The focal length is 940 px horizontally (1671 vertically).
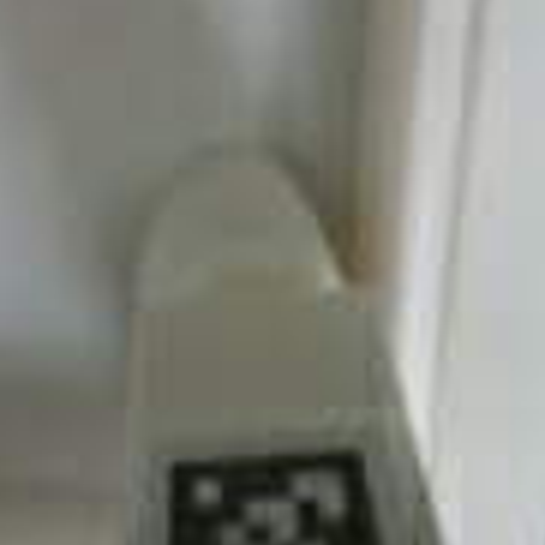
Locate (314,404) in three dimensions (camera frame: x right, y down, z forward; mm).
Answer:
(4, 7, 90)

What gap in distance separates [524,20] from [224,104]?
1.79 inches

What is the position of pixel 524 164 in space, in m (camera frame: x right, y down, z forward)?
(0.034, -0.008, 0.129)

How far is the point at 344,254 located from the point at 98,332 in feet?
0.13

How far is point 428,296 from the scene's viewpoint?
13.0 centimetres

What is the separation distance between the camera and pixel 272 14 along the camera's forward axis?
0.14 m

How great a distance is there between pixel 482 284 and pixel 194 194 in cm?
4.2

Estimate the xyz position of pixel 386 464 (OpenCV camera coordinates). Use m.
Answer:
(0.010, 0.010, 0.085)

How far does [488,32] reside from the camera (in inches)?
4.92

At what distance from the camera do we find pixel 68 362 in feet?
0.49

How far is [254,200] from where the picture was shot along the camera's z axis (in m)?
0.14

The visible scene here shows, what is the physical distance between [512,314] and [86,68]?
0.214 ft

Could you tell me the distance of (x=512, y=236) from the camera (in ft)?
0.43

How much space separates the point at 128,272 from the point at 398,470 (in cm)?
7.2

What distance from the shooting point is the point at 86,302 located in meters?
0.15

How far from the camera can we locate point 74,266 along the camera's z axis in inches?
5.78

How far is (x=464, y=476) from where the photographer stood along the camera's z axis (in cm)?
13.6

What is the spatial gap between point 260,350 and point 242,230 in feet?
0.12
